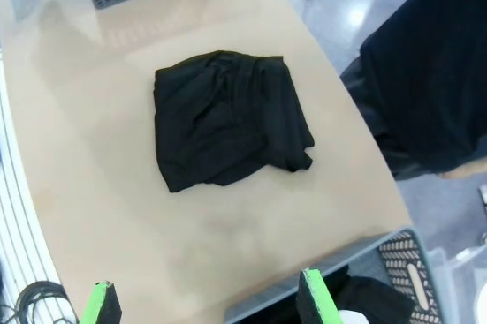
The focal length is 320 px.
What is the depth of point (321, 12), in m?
1.54
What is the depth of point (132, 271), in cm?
48.7
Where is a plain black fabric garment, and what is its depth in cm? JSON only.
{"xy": [229, 115], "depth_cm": 48.6}
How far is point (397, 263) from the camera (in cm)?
45.9
